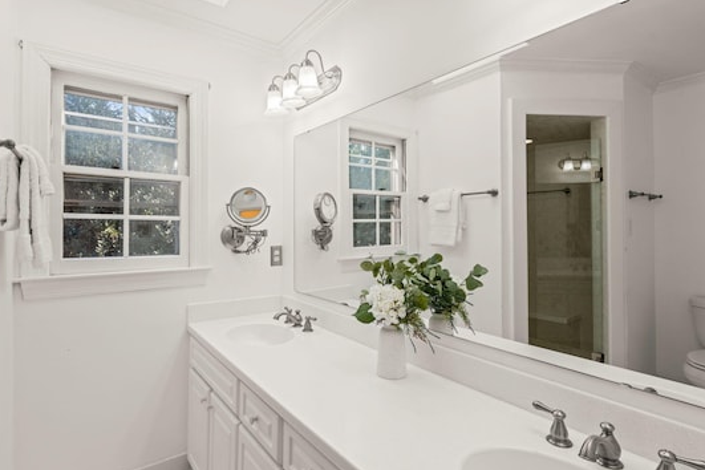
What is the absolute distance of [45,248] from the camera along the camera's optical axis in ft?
4.51

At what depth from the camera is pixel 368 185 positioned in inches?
69.8

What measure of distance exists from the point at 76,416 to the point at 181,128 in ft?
5.10

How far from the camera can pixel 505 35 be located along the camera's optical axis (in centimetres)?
118

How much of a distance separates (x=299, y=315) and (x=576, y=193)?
4.79ft

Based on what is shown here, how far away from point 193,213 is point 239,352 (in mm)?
878

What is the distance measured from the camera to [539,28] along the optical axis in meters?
1.10

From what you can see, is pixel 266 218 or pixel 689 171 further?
pixel 266 218

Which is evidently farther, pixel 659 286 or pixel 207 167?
pixel 207 167

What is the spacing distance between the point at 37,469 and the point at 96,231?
1.11 metres

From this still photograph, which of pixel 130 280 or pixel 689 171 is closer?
pixel 689 171

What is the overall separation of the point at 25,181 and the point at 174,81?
3.19 feet

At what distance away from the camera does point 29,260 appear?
4.41ft

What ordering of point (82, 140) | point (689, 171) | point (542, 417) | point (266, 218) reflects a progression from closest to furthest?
point (689, 171)
point (542, 417)
point (82, 140)
point (266, 218)

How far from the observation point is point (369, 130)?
1.73 m

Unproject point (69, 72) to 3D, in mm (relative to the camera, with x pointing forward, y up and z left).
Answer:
(1756, 786, 1367)

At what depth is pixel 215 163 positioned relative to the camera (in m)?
2.12

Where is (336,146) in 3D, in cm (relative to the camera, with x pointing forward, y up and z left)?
(194, 46, 9)

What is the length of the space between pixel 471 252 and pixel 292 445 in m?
0.84

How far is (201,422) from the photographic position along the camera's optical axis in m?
1.83

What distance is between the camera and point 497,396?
3.88 ft

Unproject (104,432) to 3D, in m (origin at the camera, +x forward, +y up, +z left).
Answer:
(1.86, -0.99, 1.24)

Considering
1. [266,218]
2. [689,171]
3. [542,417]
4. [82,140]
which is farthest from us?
[266,218]
